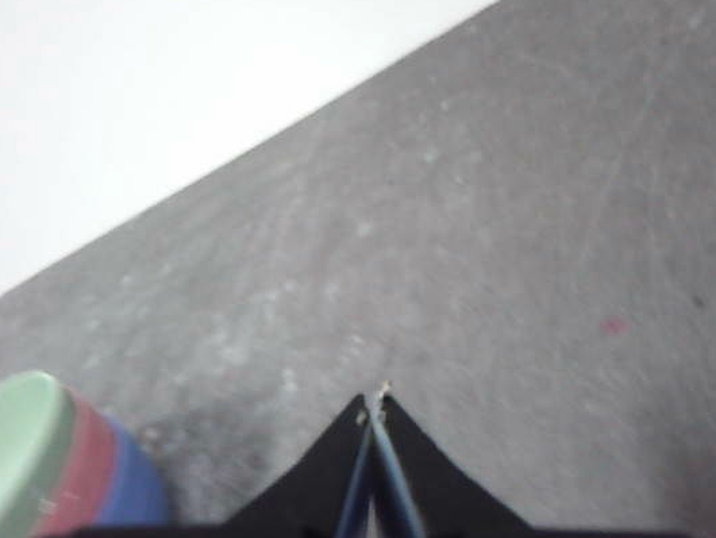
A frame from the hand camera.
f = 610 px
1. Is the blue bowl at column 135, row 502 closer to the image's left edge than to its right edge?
yes
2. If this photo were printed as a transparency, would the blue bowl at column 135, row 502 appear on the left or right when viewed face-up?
left
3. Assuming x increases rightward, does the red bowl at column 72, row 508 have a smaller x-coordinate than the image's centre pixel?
yes
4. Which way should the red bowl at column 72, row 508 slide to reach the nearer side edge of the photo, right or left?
left
